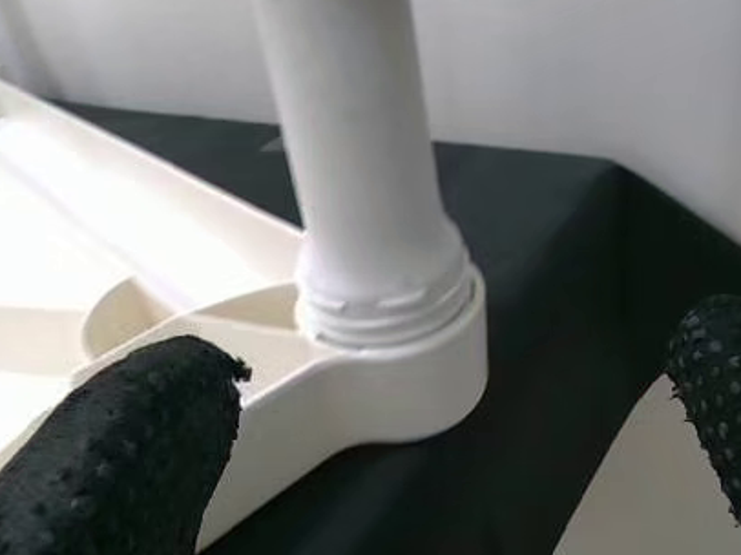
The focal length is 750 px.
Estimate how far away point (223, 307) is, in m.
0.243
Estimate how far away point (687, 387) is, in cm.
9.4
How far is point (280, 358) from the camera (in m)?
0.225
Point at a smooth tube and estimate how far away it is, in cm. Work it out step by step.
Position in the image: (384, 276)
Endpoints: (285, 136), (426, 114)
Apparent size = sqrt((426 - 285)**2 + (136 - 114)**2) = 143 px
Physical size ~ 3.8 cm
Depth = focal length * physical size / apparent size = 750 * 3.8 / 143 = 19.9 cm
